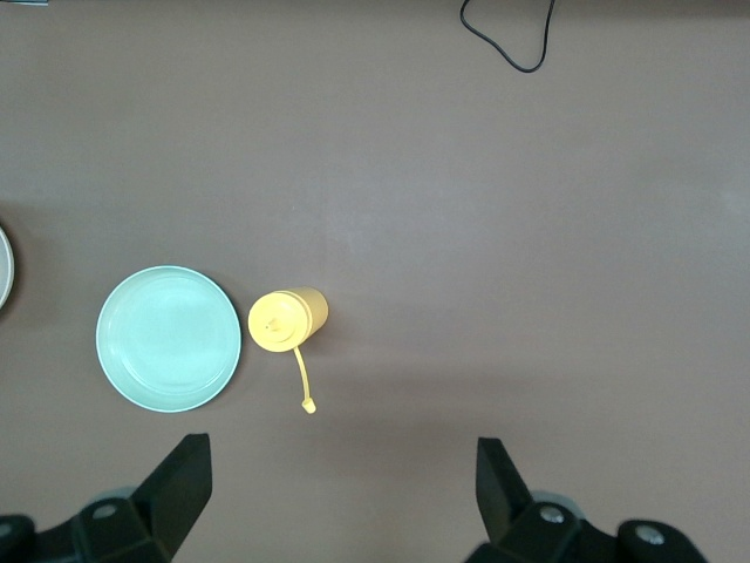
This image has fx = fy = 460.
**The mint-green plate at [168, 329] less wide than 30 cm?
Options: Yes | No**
Yes

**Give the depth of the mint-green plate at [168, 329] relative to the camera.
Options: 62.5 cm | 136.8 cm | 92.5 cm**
62.5 cm

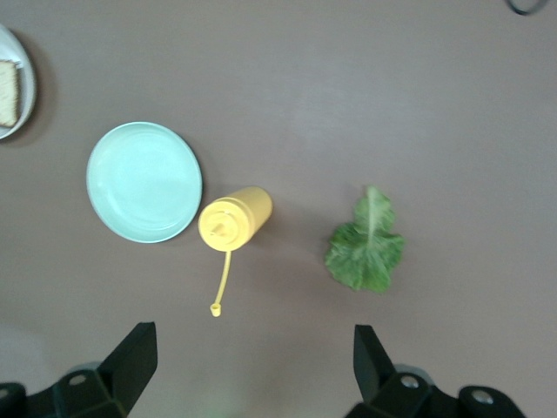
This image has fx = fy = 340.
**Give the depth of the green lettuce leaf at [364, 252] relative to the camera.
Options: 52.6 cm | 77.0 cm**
52.6 cm

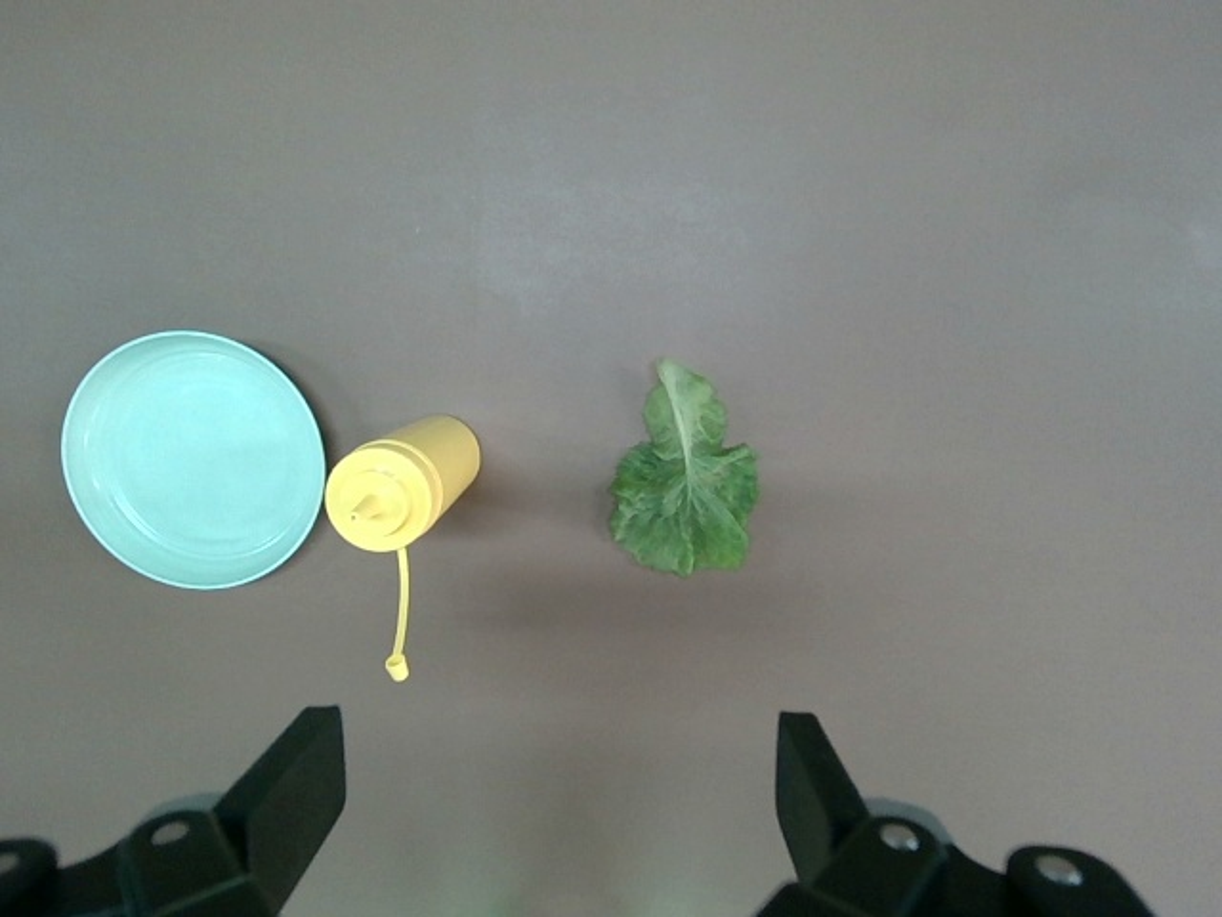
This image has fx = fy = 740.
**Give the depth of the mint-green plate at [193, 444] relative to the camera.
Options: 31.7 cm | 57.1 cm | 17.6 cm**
57.1 cm

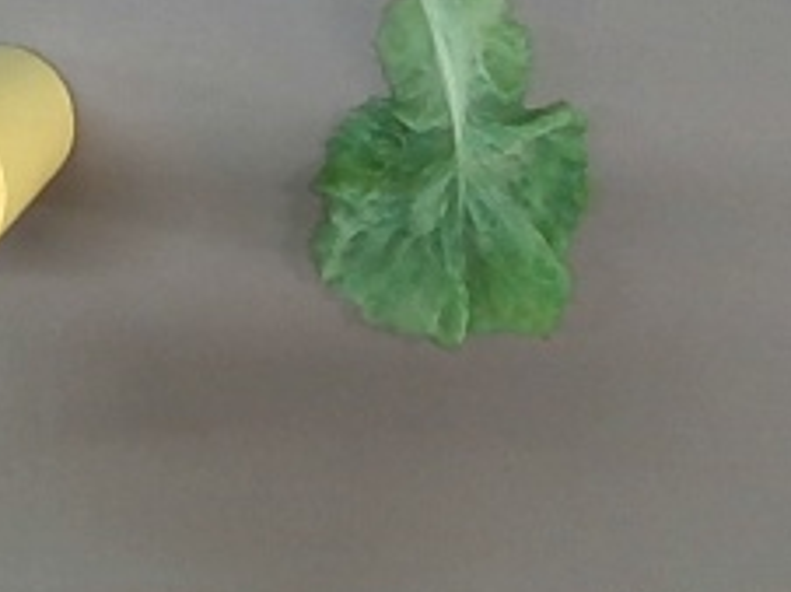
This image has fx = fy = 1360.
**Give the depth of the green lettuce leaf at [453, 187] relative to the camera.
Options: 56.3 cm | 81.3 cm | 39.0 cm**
56.3 cm

